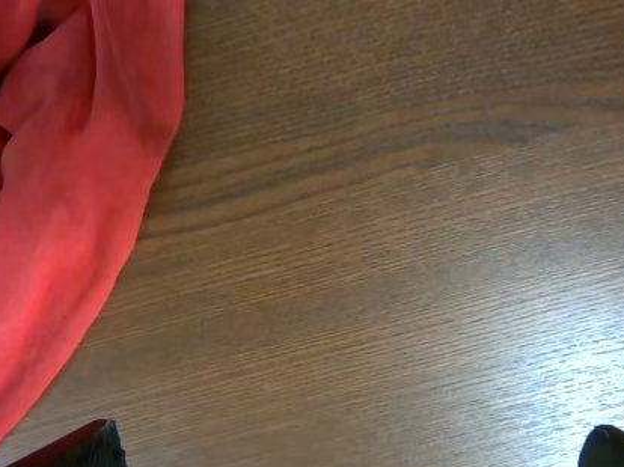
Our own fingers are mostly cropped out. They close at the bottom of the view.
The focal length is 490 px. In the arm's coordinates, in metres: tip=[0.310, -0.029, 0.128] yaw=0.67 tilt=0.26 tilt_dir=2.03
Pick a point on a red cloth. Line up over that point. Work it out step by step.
Red cloth: at (18, 160)
Going straight down, the gripper lands at: (336, 290)
Gap right in the picture ≈ -0.136 m
Gap up in the picture ≈ 0.059 m
Picture right, in the arm's axes = (cos(yaw), sin(yaw)) = (cos(0.67), sin(0.67)) = (0.784, 0.621)
Picture up, in the arm's axes = (-sin(yaw), cos(yaw)) = (-0.621, 0.784)
Move = gap right × picture right + gap up × picture up = -0.136 × (0.784, 0.621) + 0.059 × (-0.621, 0.784) = (-0.143, -0.038) m
Target = tip + move = (0.310, -0.029) + (-0.143, -0.038) = (0.167, -0.067) m
Distance to move = √((-0.143)² + (-0.038)²) = 0.148 m
Lined up already (within 0.02 m)? 0.148 ≥ 0.02, so no
